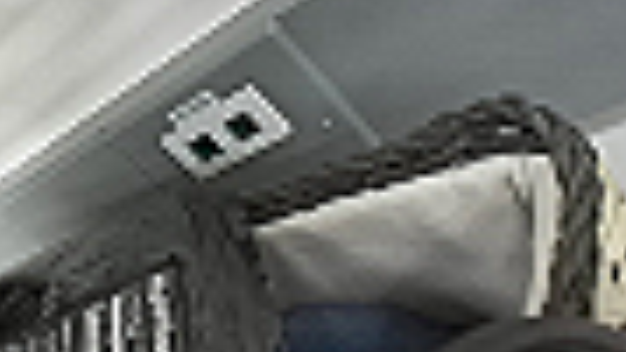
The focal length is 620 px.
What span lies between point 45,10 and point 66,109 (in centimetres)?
7.3

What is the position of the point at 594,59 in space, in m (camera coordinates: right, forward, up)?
(0.119, 0.264, 0.049)

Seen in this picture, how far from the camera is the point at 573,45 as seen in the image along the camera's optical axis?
26.1 cm

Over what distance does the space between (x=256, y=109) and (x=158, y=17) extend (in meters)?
0.084

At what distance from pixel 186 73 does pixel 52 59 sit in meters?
0.117

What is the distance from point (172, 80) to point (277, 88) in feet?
0.183

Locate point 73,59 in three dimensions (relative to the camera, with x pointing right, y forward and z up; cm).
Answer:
(-14.3, 36.0, 6.9)

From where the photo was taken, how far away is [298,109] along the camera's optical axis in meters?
0.295

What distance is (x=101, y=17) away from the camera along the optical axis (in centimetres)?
33.5

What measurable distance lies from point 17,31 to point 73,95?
0.164ft

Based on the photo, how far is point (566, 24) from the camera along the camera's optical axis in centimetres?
25.5

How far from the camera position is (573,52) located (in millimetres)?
264

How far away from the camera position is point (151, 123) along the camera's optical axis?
318 mm

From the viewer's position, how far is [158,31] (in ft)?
1.100

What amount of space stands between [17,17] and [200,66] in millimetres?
134

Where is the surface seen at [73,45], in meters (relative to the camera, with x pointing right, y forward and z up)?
(-0.141, 0.353, 0.076)

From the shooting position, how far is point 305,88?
0.286m

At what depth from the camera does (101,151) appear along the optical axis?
0.343 metres
